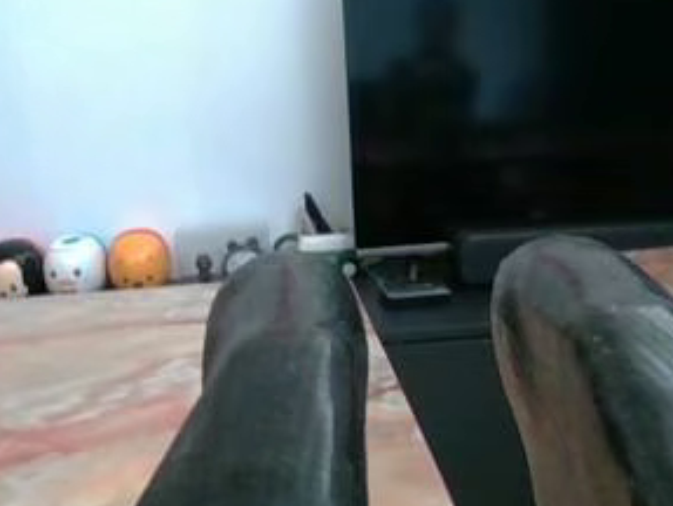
[request] Where along the depth axis is the point at (80,336), counting from the camera? Measure in m. Number only.
[reply] 0.805
[request] Guess how far the point at (198,413) is from the lens. Measure in m. Number only.
[reply] 0.073
[request] how far away is the point at (153,401) from the camera in this shot
Measure in m. Number only.
[reply] 0.629
[request] Work out whether the point at (90,415) or the point at (540,263) is the more distant one.
[reply] point at (90,415)
